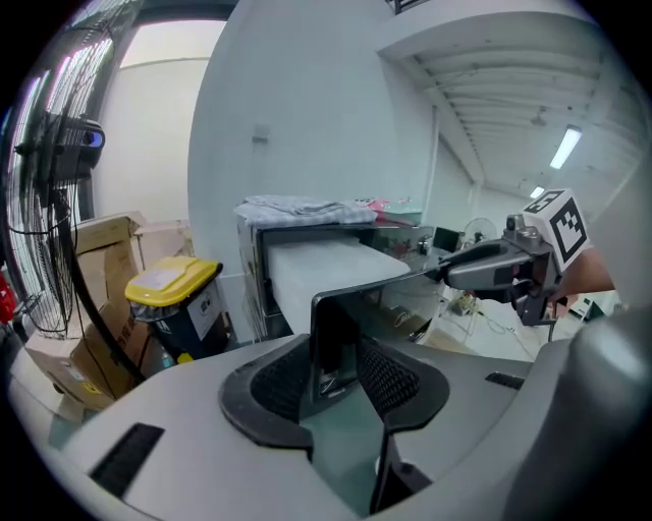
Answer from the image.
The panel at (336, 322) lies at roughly 9.5cm from the camera.
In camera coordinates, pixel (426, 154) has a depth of 151.7cm.
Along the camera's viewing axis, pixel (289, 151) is 78.3cm out.
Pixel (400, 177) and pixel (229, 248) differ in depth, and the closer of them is pixel (229, 248).
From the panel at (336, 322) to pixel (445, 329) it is 212.7cm.
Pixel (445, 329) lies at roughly 151.0cm from the camera.
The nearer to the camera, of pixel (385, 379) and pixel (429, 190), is pixel (385, 379).
